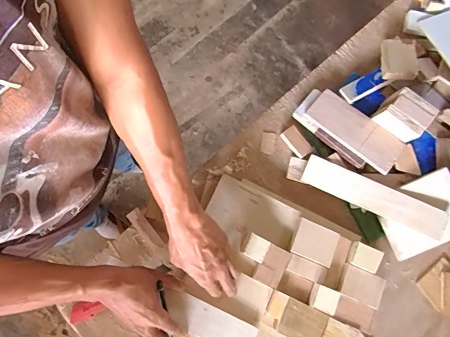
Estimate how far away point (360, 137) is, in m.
0.631
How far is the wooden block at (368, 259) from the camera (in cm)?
58.3
